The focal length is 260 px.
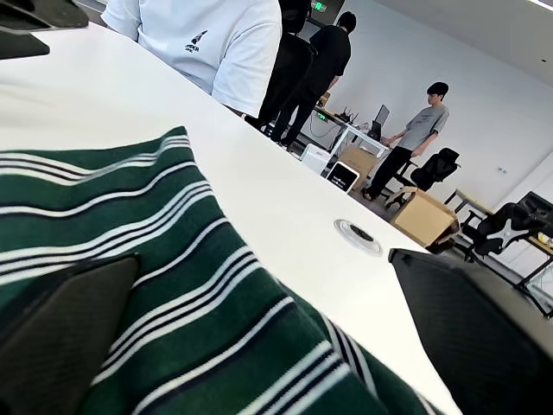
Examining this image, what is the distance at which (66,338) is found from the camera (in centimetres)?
6.0

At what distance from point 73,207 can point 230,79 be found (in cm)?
77.0

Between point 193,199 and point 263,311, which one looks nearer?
point 263,311

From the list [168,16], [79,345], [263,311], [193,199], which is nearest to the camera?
[79,345]

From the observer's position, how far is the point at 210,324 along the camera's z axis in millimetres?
95

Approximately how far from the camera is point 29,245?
10.3cm

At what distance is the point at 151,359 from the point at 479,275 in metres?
0.097

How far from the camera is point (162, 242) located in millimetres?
119

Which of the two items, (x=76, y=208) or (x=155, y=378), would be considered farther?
(x=76, y=208)

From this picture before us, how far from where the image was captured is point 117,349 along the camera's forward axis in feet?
0.284

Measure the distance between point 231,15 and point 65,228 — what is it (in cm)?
84.6

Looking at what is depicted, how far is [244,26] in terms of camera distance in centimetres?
73.7

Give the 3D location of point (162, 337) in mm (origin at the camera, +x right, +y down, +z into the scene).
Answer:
(-38, 39, 90)

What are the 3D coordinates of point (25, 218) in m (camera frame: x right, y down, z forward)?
(-0.105, -0.002, 0.110)

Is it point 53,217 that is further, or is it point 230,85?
point 230,85

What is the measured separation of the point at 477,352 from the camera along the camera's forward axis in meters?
0.058

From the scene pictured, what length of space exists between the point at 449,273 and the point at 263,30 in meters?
0.883

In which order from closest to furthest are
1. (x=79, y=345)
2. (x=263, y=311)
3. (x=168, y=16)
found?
1. (x=79, y=345)
2. (x=263, y=311)
3. (x=168, y=16)

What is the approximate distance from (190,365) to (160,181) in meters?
0.102

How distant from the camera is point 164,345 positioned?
89mm

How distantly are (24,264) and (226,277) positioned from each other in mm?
75

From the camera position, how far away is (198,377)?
8.4 cm

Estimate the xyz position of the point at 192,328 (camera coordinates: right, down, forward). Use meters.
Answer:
(-0.029, 0.037, 0.093)
